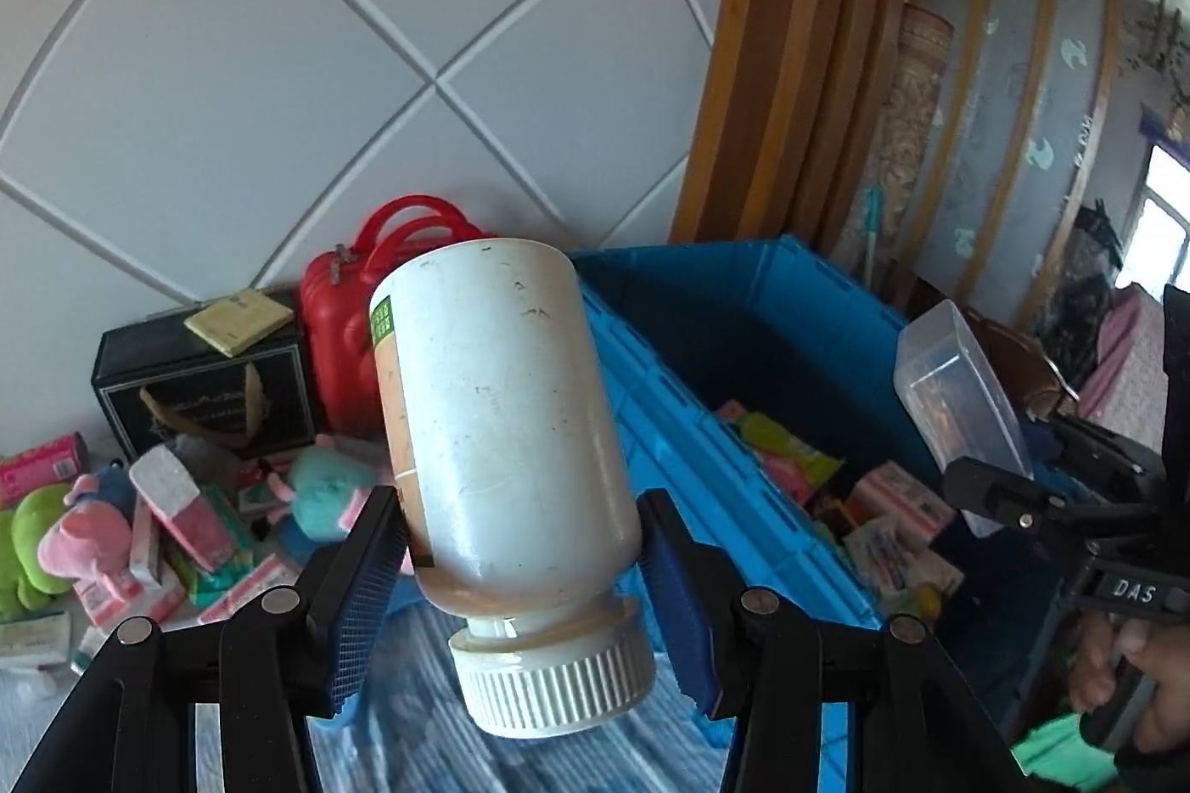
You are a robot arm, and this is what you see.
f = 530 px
Can you estimate how wide the large white plastic bottle at x=506, y=454 actually is?
Answer:
44 mm
